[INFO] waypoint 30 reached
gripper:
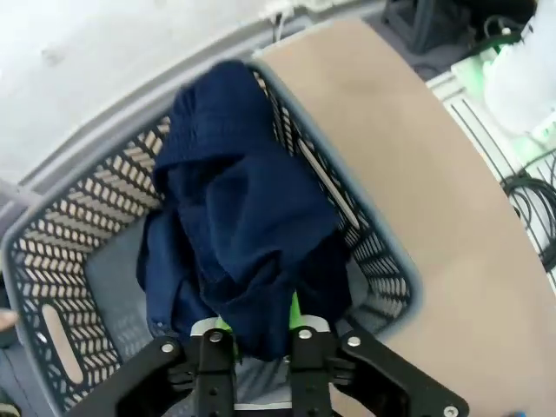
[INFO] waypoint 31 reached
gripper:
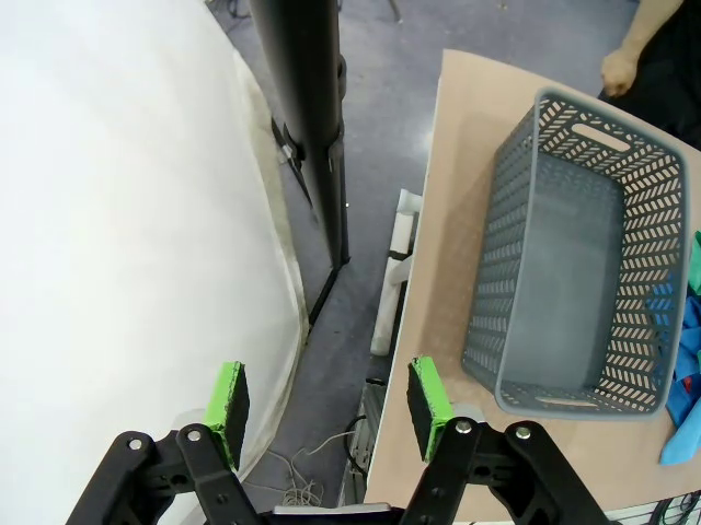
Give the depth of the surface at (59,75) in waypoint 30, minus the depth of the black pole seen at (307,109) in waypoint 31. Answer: 94.0 centimeters
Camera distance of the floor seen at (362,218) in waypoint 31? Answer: roughly 132.2 centimeters
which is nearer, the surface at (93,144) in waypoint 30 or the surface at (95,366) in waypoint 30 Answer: the surface at (95,366) in waypoint 30
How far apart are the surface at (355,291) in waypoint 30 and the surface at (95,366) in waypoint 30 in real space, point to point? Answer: roughly 28.1 centimeters
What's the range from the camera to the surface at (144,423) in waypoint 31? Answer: roughly 32.8 centimeters
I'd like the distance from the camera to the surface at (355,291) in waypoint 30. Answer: roughly 29.2 centimeters
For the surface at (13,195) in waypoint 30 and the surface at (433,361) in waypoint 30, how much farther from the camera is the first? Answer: roughly 32.4 centimeters
